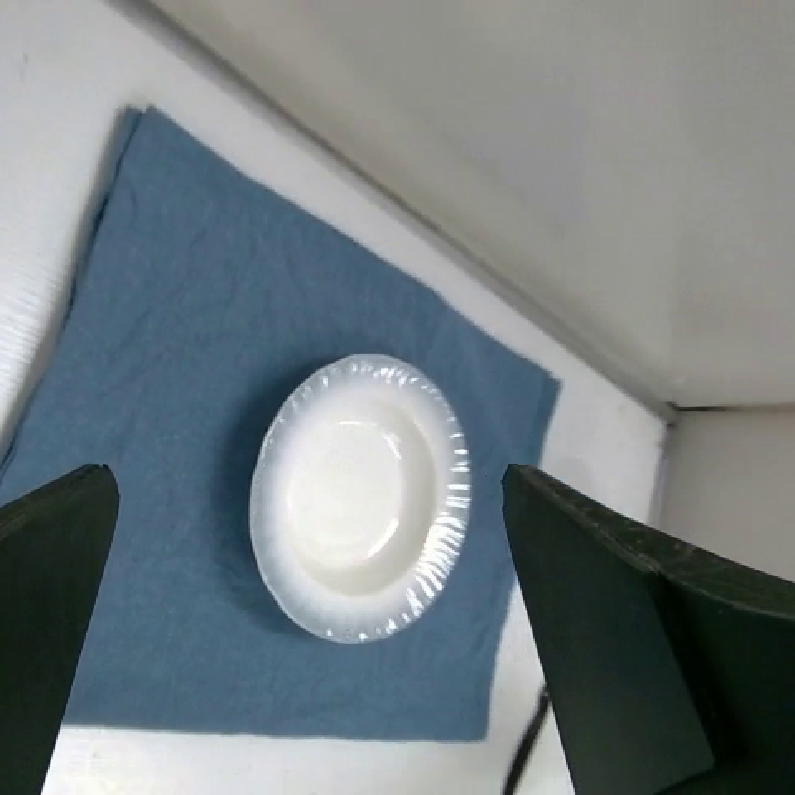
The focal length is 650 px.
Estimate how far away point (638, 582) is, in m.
0.085
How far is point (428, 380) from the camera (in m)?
0.511
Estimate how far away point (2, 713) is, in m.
0.099
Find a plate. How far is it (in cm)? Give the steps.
Position in the image: (363, 472)
Edges: (360, 356), (360, 641)
Size in pixels = 641 - 356 = 285 px
Physical size: about 20.4 cm
Distance = focal length * physical size / size in pixels = 650 * 20.4 / 285 = 46.5 cm
